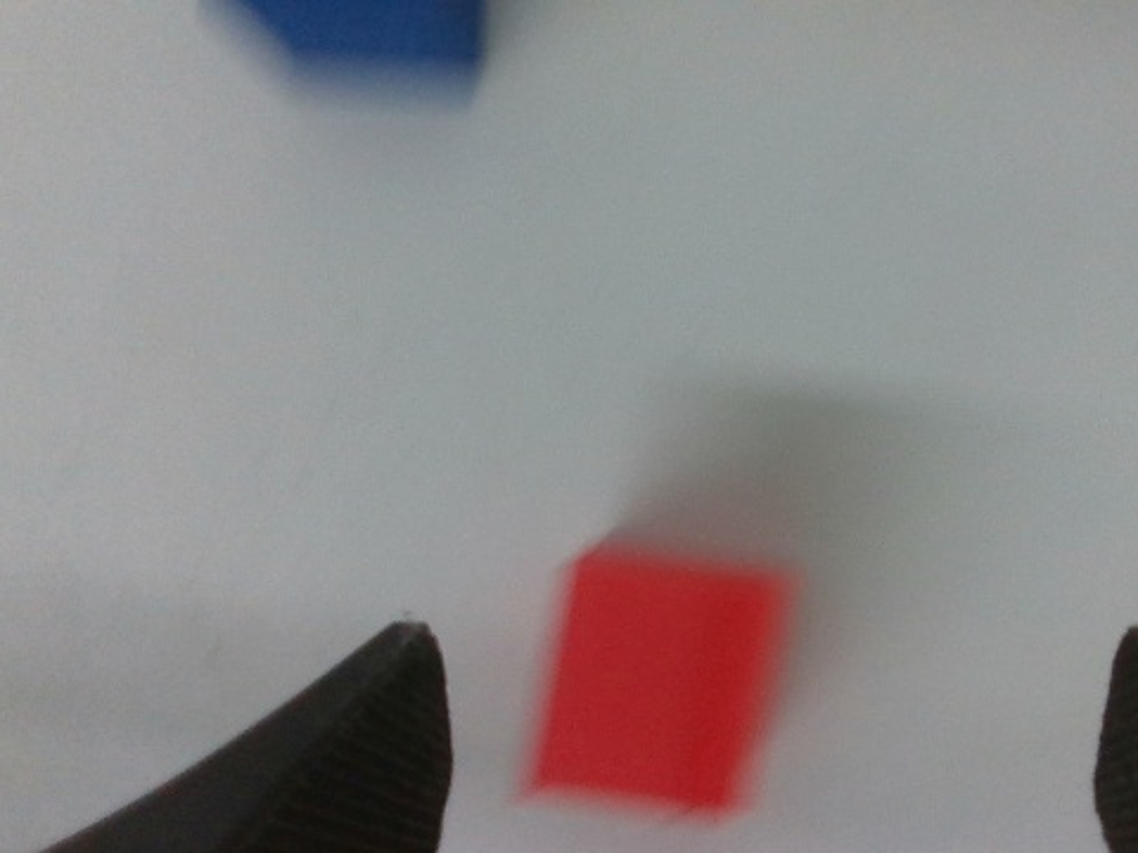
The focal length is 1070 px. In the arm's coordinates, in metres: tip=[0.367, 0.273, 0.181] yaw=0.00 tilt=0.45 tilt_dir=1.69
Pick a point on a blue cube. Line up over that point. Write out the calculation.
Blue cube: pixel (361, 36)
Spot straight below the gripper: (776, 617)
Error right in the picture ~ -0.101 m
Error up in the picture ~ 0.140 m
Picture right, in the arm's axes = (cos(yaw), sin(yaw)) = (cos(0.00), sin(0.00)) = (1.000, 0.000)
Picture up, in the arm's axes = (-sin(yaw), cos(yaw)) = (0.000, 1.000)
Move = error right * picture right + error up * picture up = -0.101 * (1.000, 0.000) + 0.140 * (0.000, 1.000) = (-0.101, 0.140) m
Target = tip + move = (0.367, 0.273) + (-0.101, 0.140) = (0.266, 0.413) m
Distance to move = sqrt((-0.101)**2 + 0.140**2) = 0.173 m
Lined up to begin with (within 0.02 m)? 0.173 >= 0.02, so no
